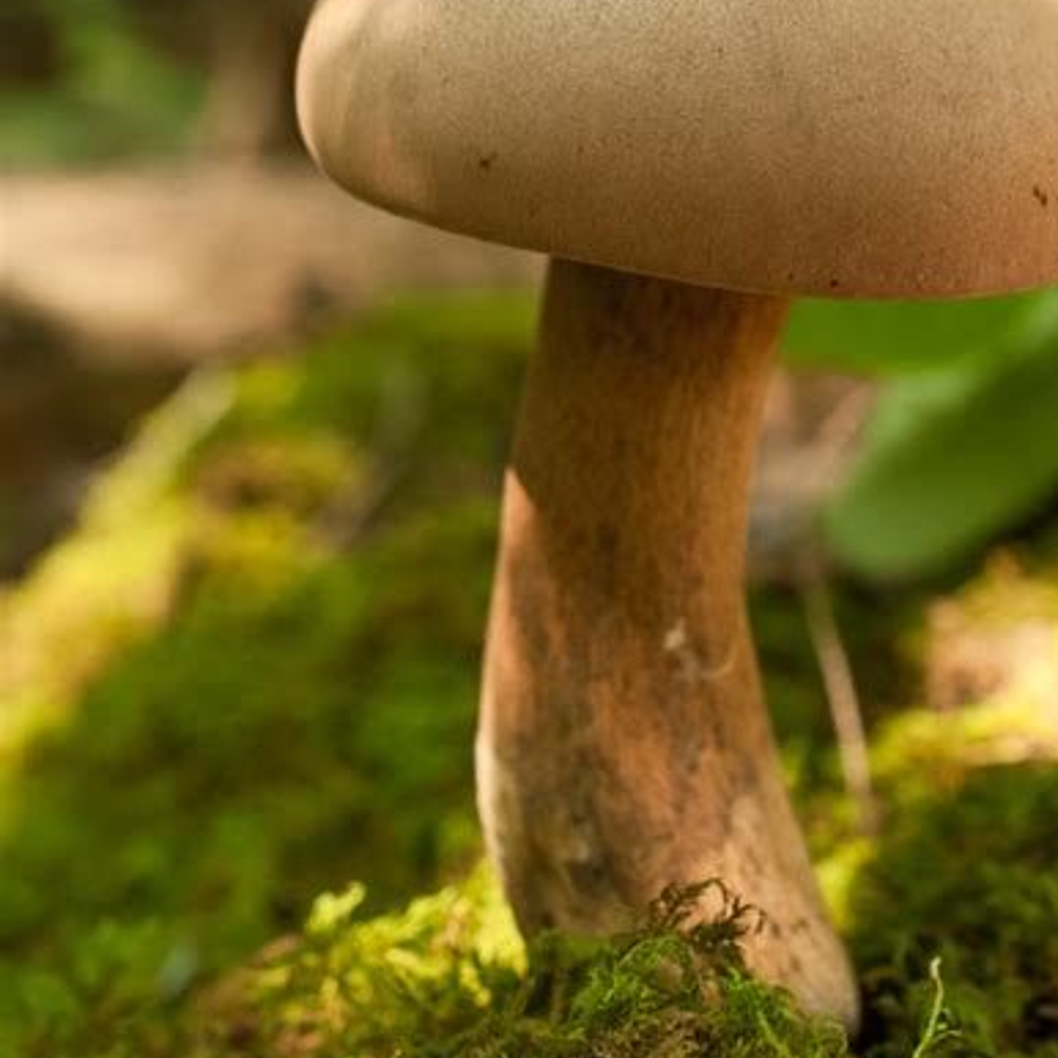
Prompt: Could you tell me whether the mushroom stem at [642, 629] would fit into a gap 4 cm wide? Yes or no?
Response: yes

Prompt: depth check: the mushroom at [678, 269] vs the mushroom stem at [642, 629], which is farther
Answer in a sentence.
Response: Out of the mushroom at [678, 269] and the mushroom stem at [642, 629], the one further from the camera is the mushroom stem.

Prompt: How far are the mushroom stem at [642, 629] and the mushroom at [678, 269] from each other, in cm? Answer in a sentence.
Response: Going straight from the mushroom stem at [642, 629] to the mushroom at [678, 269] covers 5.7 cm.

